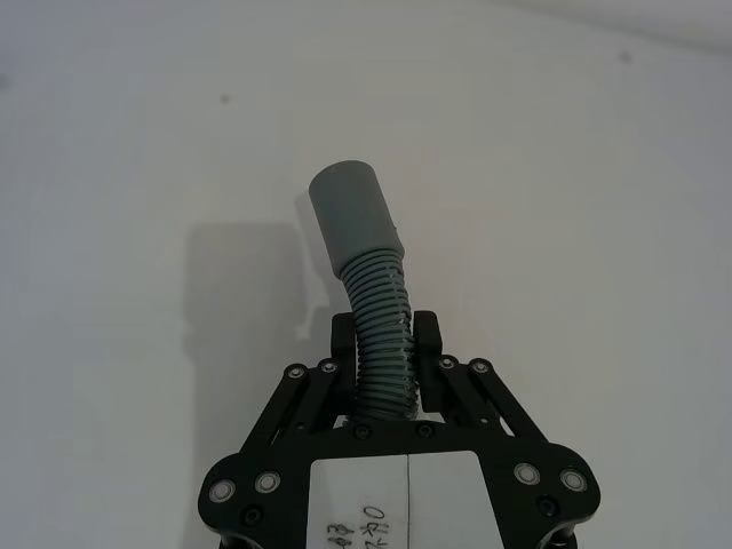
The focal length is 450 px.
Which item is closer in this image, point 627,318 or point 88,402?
point 88,402

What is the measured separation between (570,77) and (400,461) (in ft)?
0.932

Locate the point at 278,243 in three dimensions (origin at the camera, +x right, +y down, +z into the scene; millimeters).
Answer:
(-43, -15, 214)

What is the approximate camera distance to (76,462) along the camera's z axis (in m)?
0.165

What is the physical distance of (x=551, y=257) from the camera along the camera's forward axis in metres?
0.231

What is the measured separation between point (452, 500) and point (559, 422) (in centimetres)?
11.6

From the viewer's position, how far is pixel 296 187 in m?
0.229

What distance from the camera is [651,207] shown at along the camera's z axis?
25.5 cm

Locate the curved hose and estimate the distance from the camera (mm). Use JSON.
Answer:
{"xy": [381, 329], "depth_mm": 161}

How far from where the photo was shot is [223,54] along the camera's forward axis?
0.262m

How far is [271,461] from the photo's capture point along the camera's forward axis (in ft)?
0.363

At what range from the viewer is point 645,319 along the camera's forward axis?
224 mm

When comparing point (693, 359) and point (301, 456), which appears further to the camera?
point (693, 359)

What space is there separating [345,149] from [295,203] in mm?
44

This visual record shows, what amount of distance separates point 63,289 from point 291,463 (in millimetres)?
145

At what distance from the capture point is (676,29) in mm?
326

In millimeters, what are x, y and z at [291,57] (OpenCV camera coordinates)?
(-46, -130, 268)

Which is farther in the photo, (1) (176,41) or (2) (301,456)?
(1) (176,41)
